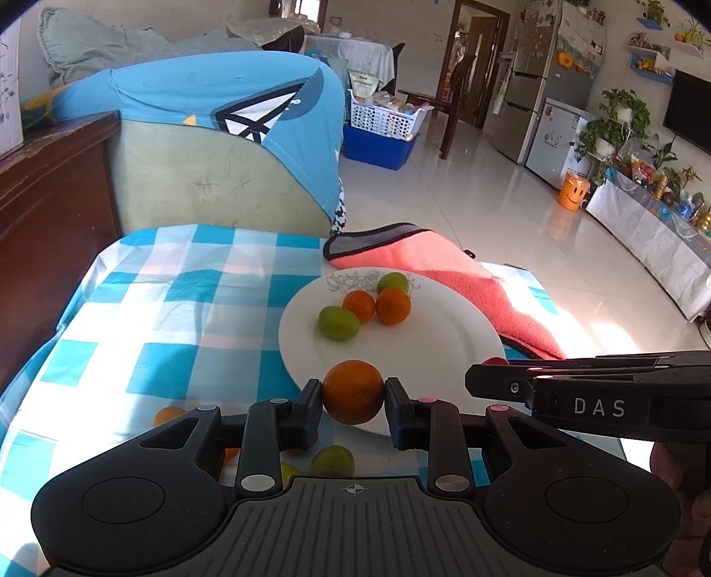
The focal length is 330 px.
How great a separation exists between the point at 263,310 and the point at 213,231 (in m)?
0.164

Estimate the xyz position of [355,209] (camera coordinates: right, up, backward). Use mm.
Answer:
(-4, 381, -1266)

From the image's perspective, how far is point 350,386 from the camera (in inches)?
5.50

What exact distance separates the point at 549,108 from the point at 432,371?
299.2 centimetres

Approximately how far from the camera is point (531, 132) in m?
2.401

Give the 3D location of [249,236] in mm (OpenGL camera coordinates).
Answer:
(-138, 90, -405)

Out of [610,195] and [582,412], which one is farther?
[610,195]

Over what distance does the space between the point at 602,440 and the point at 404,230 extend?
13.42 inches

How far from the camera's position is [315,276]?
0.372 m

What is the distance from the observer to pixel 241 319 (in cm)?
30.1

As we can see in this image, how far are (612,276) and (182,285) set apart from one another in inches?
70.77

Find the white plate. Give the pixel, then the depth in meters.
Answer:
(444, 337), 0.312 meters

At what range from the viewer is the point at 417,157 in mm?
2002

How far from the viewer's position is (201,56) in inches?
11.01

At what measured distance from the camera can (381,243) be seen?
15.76 inches

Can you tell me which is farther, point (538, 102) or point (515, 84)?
point (515, 84)

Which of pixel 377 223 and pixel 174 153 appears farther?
pixel 377 223

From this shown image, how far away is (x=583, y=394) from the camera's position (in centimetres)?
9.2
